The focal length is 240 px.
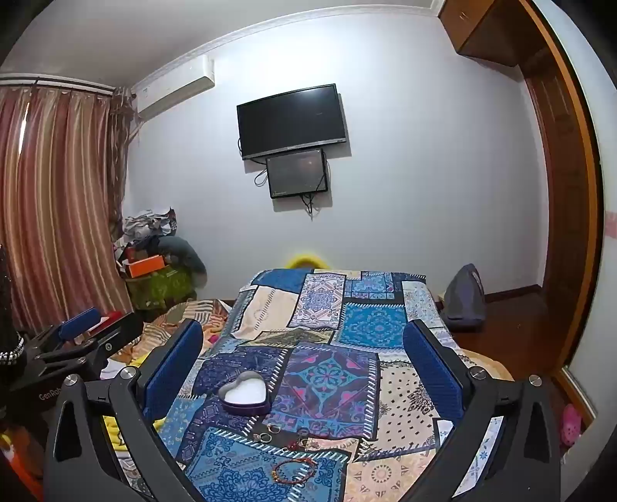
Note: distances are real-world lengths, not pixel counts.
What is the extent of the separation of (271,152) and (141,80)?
182.5cm

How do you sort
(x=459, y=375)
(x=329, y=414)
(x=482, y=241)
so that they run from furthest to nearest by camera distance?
(x=482, y=241) → (x=329, y=414) → (x=459, y=375)

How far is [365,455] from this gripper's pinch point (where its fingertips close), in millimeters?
300

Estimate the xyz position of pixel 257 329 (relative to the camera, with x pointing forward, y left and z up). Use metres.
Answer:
(0.761, 0.146, -0.247)

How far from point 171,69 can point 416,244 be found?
8.634ft

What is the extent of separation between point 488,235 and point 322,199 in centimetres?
128.9

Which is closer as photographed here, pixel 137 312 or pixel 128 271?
pixel 128 271

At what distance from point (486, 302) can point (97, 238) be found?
10.633ft

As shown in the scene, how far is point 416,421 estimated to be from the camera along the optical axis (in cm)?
27.0

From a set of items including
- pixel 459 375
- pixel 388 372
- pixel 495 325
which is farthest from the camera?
pixel 495 325

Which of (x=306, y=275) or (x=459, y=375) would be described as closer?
(x=459, y=375)

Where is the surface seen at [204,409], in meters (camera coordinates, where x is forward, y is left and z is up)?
(0.368, 0.190, -0.303)

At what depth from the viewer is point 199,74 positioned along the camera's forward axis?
136.4 centimetres

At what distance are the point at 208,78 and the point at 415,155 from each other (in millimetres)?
1671

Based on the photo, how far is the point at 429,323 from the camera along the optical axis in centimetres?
67.2

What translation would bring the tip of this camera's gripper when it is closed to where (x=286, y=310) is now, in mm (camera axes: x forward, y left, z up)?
(725, 55, -163)

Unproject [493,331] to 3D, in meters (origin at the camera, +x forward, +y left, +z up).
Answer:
(1.177, -1.316, -0.520)

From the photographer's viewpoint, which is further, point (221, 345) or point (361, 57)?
point (361, 57)

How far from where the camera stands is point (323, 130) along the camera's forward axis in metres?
1.40

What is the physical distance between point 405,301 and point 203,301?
3.406 feet

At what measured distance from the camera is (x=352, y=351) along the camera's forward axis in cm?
52.5

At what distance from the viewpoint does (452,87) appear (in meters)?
1.15

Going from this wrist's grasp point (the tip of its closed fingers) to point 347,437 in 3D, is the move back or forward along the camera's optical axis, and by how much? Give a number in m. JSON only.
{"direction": "forward", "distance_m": 0.169}

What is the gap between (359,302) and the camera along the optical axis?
0.83 metres

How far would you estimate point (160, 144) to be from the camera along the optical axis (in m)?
1.73

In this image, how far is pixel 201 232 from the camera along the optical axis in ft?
6.04

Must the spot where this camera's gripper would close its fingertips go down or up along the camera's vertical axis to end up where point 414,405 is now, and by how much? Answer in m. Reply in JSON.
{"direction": "down", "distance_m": 0.216}
